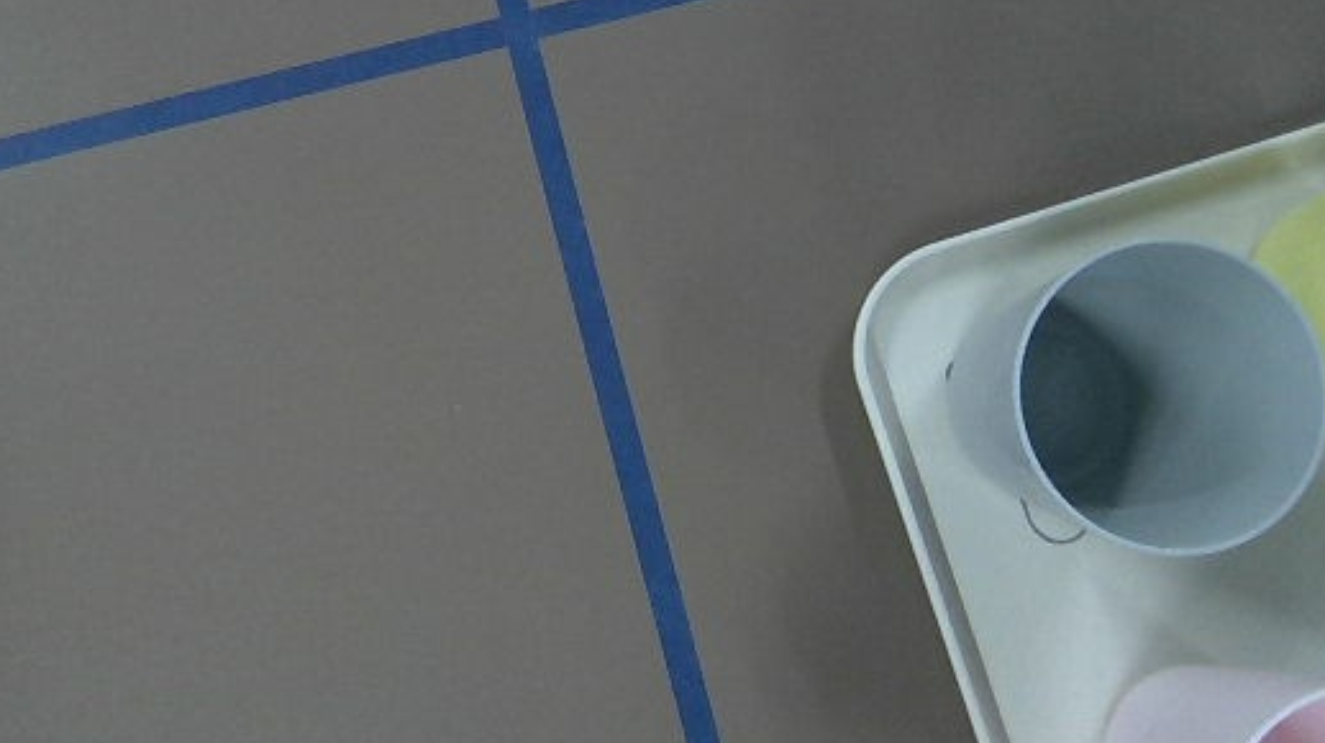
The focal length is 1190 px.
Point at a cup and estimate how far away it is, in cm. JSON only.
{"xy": [1141, 398], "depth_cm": 36.4}
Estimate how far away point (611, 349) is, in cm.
38.3
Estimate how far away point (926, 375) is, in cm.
38.2
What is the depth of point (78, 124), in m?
0.39
